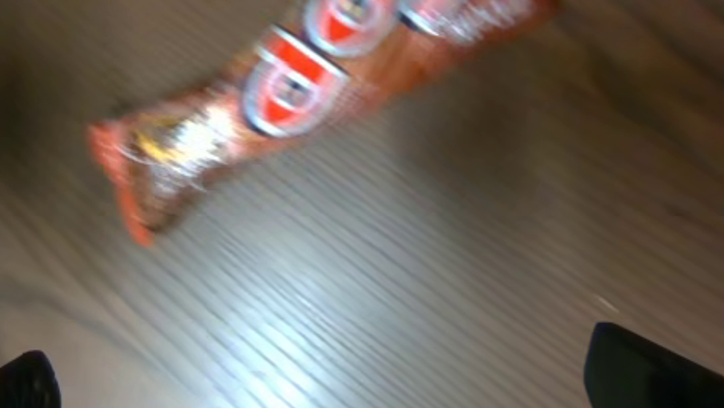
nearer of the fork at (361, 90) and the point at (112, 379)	Fork not found
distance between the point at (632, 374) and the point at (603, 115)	11.1cm
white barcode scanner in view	No
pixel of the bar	(326, 60)
